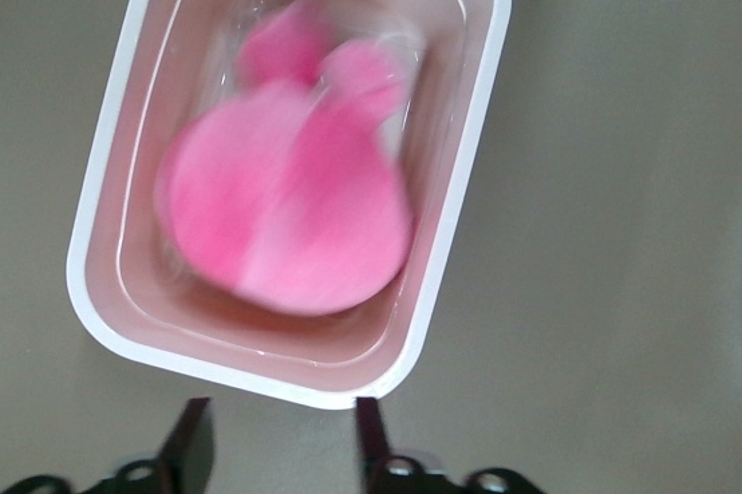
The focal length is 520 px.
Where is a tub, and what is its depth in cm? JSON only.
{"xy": [99, 313], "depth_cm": 32.6}
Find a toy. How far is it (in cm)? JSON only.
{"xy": [287, 213], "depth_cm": 34.5}
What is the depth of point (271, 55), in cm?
37.8
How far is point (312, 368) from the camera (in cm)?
35.9
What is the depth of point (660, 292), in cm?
47.2
